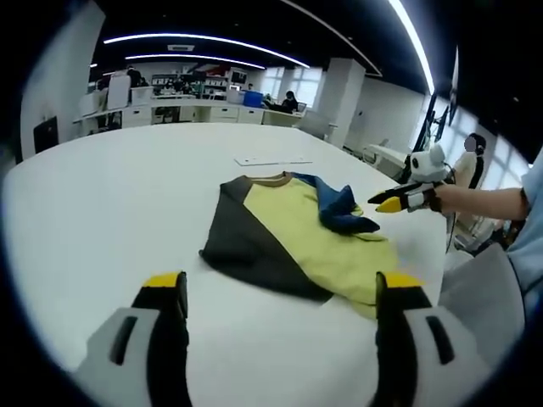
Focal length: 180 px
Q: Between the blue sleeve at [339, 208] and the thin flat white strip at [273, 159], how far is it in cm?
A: 30.3cm
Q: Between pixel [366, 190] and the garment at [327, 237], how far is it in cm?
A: 35.5cm
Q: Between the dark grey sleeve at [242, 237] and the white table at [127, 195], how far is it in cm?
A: 26.7cm
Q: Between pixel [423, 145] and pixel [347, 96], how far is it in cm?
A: 360.4cm
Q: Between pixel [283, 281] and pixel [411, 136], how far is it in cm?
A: 498.2cm
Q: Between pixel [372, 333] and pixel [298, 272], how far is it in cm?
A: 14.1cm
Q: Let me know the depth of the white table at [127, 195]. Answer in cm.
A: 26.9cm
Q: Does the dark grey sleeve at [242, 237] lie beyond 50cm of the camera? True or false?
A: False
